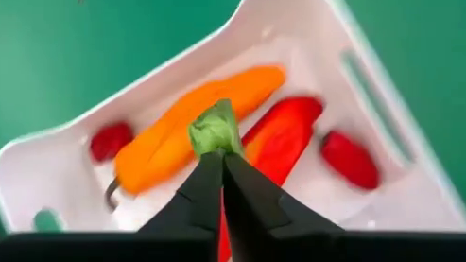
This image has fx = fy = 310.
the red pepper at 346,155 real width (metres)	0.020
the white tray at 45,154 camera range (metres)	0.194
the red pepper at 346,155 len (metres)	0.038
